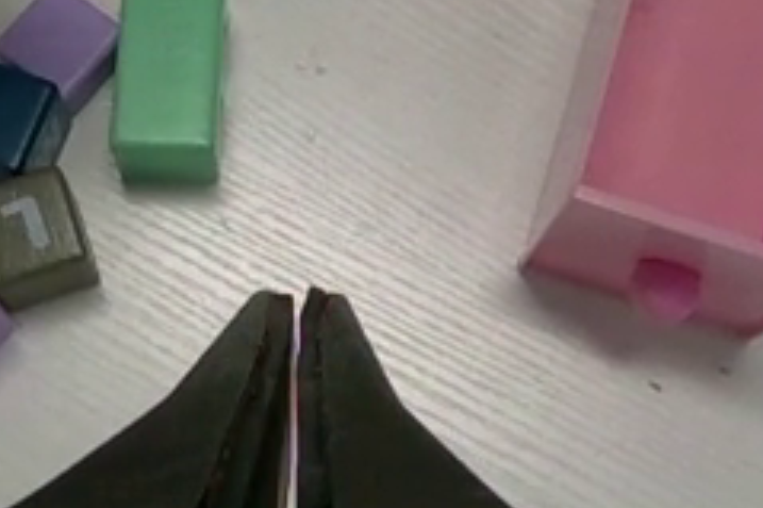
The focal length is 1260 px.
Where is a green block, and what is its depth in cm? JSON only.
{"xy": [164, 103], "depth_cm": 35.6}
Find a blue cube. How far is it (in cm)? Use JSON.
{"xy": [1, 126], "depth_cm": 35.2}
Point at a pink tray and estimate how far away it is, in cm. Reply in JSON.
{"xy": [716, 142], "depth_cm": 39.4}
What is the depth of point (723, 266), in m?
0.325
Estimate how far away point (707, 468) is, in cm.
36.3
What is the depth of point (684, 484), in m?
0.361
